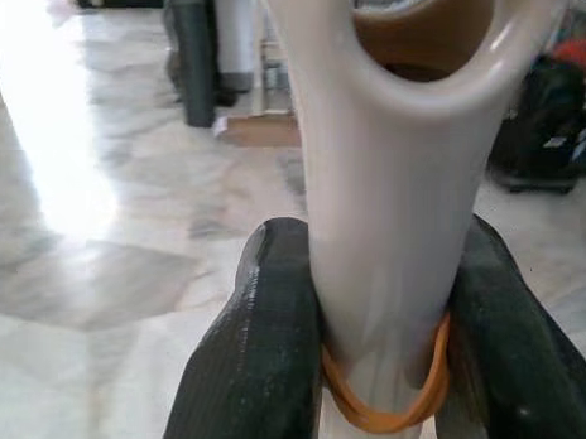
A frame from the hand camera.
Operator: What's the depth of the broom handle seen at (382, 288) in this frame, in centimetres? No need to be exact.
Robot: 7 cm
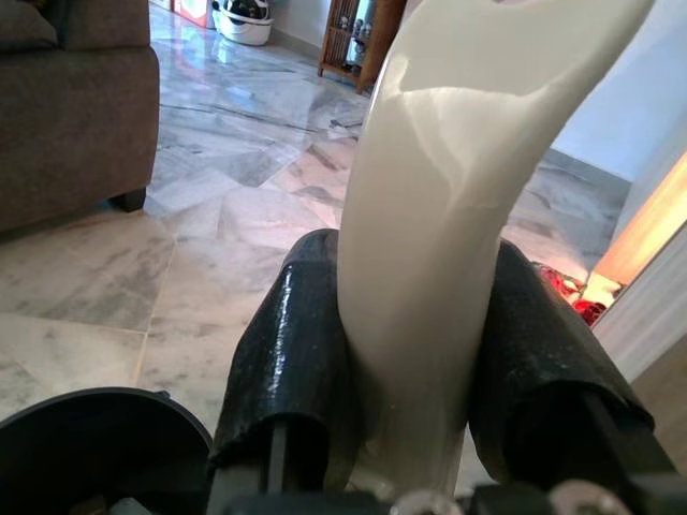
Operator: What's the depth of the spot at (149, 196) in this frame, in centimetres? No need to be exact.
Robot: 132 cm
